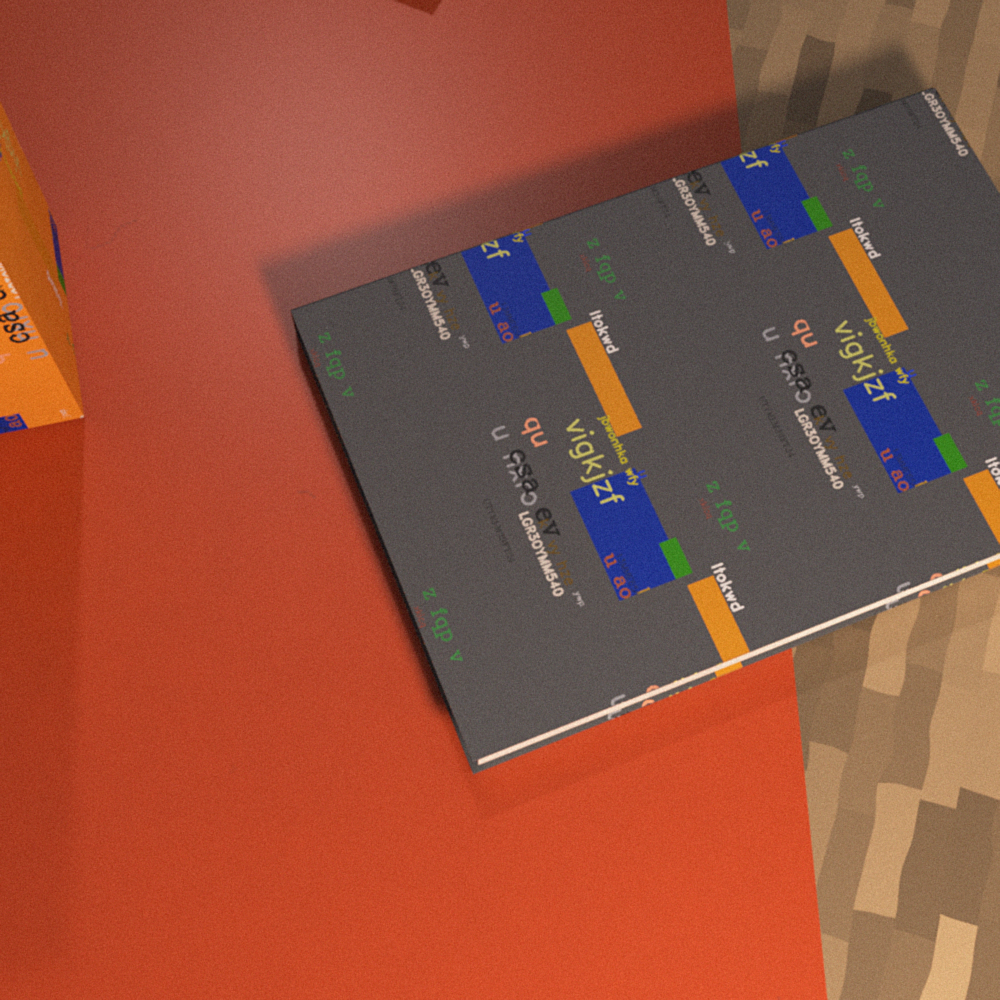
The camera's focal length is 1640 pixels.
**At what distance from the camera does point (533, 315) appear?**
Estimated at 0.434 m.

**At what distance from the camera does the book near (680, 422) appear?**
Estimated at 0.422 m.

**At what distance from the camera does point (845, 513) appear?**
Estimated at 0.412 m.

**At what distance from the camera does point (337, 41) appear?**
Estimated at 0.485 m.

**At what distance from the camera does point (199, 691) appear?**
Estimated at 0.408 m.

**At what distance from the camera does point (37, 219) appear?**
Estimated at 0.428 m.

**Depth reading at point (919, 534)?**
That's 0.410 m.

**I need to know if point (465, 341) is closer than 0.2 m to the camera. Yes or no?**
No.

